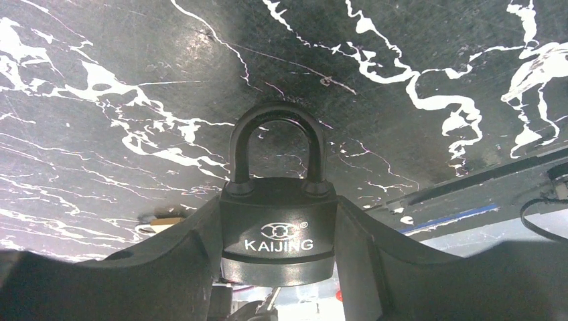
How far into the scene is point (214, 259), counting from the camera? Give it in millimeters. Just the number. 114
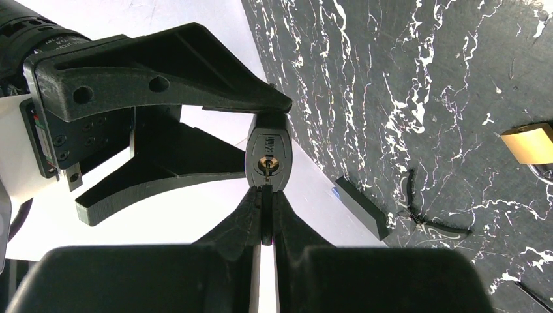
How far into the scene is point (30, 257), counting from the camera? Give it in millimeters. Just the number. 880
